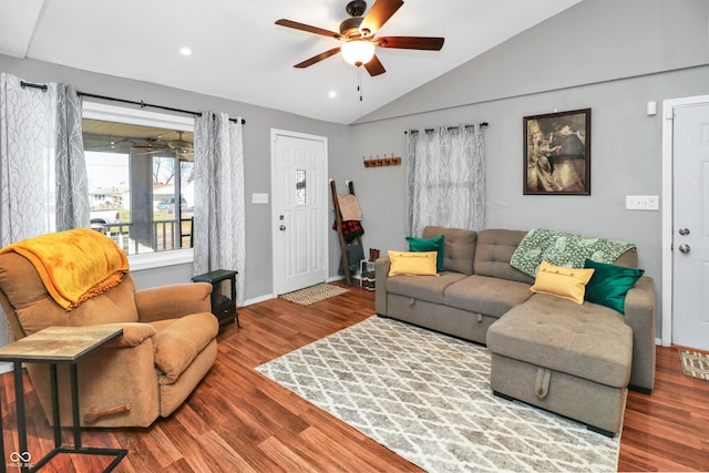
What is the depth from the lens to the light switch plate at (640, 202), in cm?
318.6
